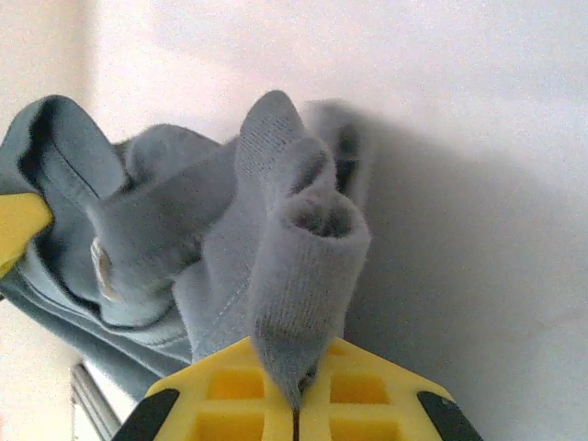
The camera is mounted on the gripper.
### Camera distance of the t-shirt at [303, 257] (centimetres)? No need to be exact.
6 centimetres

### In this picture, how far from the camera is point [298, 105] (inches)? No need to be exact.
10 inches

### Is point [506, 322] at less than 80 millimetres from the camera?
No

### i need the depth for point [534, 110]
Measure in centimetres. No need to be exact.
16 centimetres

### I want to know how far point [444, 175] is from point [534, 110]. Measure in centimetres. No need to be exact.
5 centimetres

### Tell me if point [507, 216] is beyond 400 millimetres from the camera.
No

